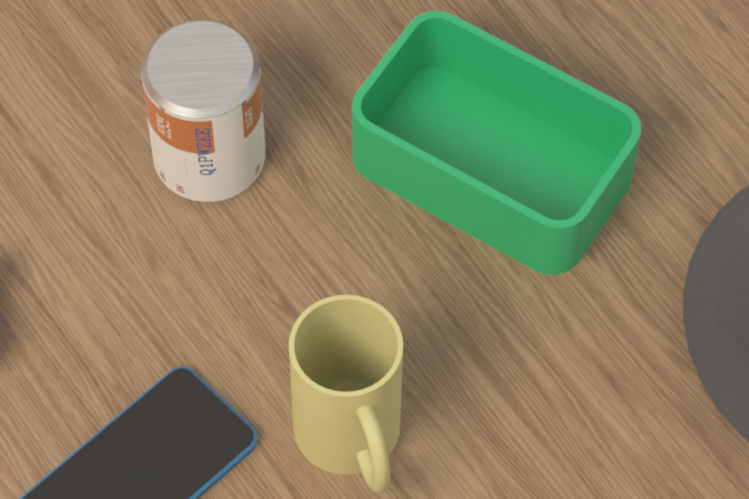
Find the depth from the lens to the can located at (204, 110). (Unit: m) approx. 1.47m
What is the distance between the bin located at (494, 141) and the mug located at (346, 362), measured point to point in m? approx. 0.20m
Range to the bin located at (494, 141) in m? approx. 1.58m
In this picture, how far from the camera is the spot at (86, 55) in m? approx. 1.62m
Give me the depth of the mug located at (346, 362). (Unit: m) approx. 1.47m
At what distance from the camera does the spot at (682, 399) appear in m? approx. 1.49m
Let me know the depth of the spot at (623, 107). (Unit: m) approx. 1.53m
